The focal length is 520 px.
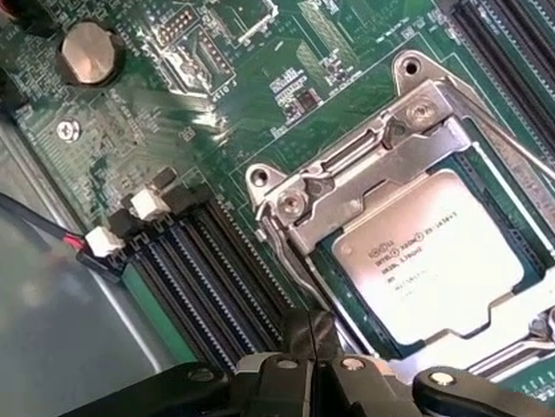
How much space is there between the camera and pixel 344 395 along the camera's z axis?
10.0 centimetres

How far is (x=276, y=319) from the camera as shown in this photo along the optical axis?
170 mm

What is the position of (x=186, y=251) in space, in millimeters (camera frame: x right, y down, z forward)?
(-30, 14, 174)

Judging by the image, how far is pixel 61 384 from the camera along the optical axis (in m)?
0.141

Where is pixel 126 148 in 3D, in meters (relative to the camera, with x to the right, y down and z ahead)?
(-0.051, -0.020, 0.175)

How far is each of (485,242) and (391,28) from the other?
66mm

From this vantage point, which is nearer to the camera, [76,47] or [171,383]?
[171,383]

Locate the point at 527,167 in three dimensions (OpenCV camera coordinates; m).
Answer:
(0.069, -0.011, 0.144)

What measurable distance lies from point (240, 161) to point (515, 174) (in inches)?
3.18

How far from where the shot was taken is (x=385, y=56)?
15.1cm

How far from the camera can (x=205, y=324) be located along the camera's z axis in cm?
17.6

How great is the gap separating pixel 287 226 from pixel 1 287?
0.083 metres

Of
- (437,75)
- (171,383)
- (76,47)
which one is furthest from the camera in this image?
(76,47)

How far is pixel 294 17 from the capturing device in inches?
6.11

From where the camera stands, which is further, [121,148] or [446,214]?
[121,148]

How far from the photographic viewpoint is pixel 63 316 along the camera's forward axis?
0.510 feet

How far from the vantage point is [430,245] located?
14.9 centimetres

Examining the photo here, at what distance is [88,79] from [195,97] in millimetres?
37

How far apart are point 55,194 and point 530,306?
15.5cm

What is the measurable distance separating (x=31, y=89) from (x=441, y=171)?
141 millimetres

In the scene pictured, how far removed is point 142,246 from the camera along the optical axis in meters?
0.166

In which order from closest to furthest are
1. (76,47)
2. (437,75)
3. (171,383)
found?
(171,383) < (437,75) < (76,47)
